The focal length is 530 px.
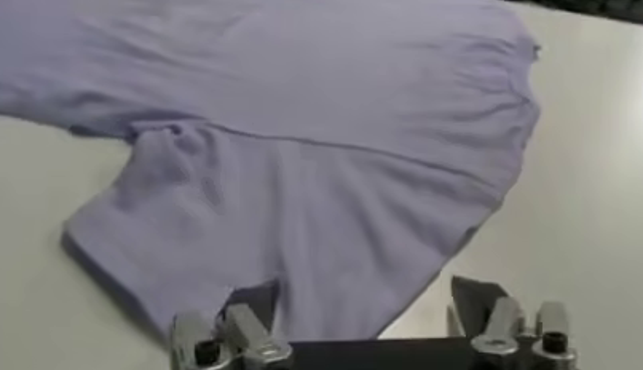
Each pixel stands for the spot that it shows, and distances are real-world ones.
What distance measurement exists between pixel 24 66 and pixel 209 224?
0.22m

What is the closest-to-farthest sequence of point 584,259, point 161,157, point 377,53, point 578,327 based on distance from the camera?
1. point 578,327
2. point 584,259
3. point 161,157
4. point 377,53

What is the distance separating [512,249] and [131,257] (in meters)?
0.18

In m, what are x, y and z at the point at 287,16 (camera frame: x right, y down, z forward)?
(-0.030, -0.156, 0.508)

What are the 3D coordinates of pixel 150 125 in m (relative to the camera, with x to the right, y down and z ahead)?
(-0.102, -0.036, 0.337)

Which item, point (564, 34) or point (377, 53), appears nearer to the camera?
point (377, 53)

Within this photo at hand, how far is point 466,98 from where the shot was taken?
39.3 cm

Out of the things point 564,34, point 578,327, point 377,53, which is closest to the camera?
point 578,327

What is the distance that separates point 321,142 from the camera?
0.33 meters

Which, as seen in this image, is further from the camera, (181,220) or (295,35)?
(295,35)

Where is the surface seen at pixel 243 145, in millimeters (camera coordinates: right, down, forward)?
(-46, -23, 326)

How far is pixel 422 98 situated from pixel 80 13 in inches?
11.85

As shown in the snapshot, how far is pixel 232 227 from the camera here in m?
0.27

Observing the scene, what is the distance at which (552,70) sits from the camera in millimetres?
448

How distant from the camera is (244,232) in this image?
265mm

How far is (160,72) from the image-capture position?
0.40 metres

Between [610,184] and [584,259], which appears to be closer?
[584,259]

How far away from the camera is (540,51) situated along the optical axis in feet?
1.59

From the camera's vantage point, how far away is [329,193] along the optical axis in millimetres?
291

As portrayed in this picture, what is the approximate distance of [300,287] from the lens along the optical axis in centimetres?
23.7

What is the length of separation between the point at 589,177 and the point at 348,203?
159 millimetres

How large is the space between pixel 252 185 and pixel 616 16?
3.54 meters

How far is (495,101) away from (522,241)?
6.17 inches
